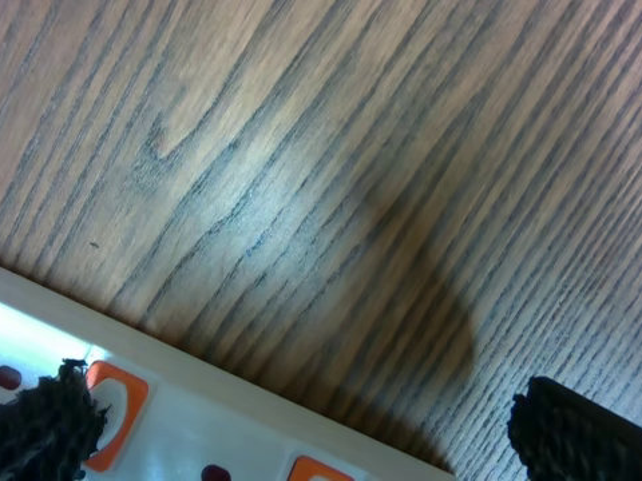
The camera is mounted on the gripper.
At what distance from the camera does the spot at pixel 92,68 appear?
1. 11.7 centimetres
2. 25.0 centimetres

1

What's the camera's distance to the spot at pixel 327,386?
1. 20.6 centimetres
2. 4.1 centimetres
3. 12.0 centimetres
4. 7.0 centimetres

3

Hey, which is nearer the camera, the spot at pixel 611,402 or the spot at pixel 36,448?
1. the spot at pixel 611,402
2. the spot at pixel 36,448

2

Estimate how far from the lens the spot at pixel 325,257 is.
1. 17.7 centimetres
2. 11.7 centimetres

2

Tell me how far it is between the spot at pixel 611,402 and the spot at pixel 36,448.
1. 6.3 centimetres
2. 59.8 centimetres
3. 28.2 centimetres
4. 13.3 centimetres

4

